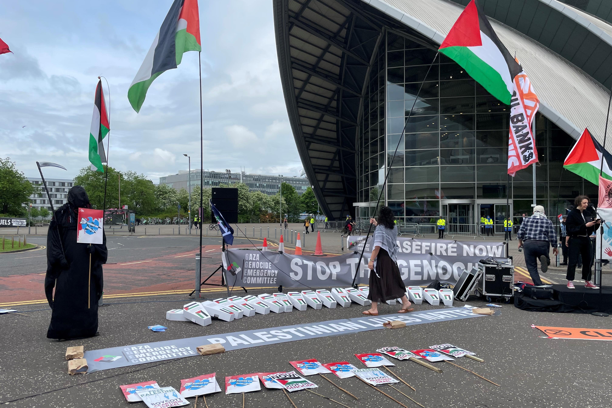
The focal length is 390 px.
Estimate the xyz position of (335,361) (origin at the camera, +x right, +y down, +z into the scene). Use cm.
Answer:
(33, 179, 444)

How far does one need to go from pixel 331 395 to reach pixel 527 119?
10199mm

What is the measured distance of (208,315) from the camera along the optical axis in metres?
6.16

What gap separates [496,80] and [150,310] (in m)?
9.19

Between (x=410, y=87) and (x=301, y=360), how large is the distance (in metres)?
28.0

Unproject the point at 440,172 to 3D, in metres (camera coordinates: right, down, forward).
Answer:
(9.82, -2.29, 28.59)

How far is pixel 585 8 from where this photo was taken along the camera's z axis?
103ft

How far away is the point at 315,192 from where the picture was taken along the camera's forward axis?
167 feet

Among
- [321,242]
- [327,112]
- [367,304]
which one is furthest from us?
[327,112]

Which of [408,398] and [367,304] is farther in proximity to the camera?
[367,304]

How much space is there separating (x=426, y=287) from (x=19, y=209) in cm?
8086

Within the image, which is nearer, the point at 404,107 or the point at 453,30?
the point at 453,30

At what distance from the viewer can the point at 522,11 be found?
91.1ft

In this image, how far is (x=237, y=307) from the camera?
662 centimetres

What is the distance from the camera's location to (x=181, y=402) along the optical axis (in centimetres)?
340

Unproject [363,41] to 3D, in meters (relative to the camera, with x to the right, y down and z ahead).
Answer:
(4.71, -13.24, 31.95)

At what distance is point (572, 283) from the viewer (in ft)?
25.7

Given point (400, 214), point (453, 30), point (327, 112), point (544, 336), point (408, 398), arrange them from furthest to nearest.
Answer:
point (327, 112), point (400, 214), point (453, 30), point (544, 336), point (408, 398)

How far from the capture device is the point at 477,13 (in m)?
9.05

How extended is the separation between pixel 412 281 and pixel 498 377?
17.0 feet

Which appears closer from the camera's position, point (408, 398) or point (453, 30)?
point (408, 398)

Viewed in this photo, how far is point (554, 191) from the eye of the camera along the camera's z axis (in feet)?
93.5

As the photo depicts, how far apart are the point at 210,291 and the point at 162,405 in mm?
5264
